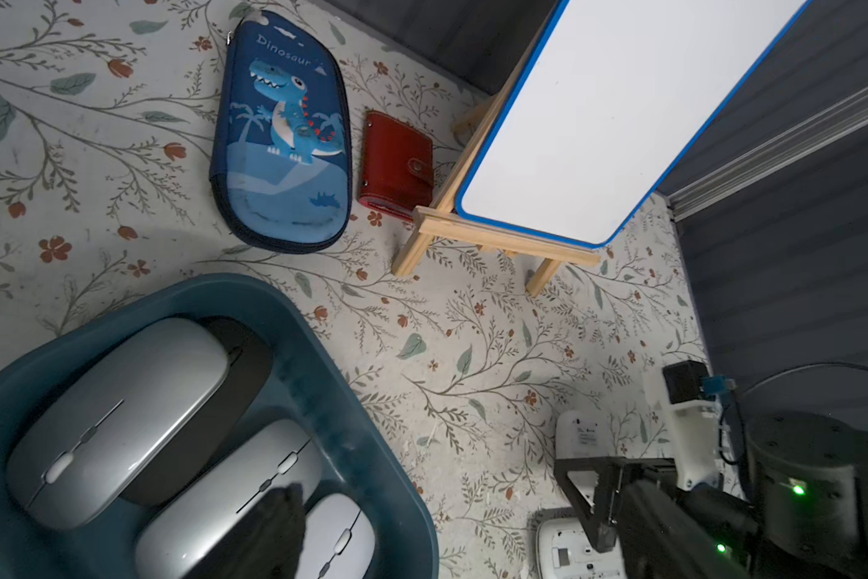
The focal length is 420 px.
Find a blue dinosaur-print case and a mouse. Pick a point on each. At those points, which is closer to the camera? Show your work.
Blue dinosaur-print case: at (280, 172), depth ≈ 34.0 cm
Mouse: at (127, 405), depth ≈ 22.3 cm
Depths: 22.3 < 34.0
Closer to the camera: mouse
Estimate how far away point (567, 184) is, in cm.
38.7
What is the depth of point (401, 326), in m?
0.392
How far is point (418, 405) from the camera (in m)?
0.374
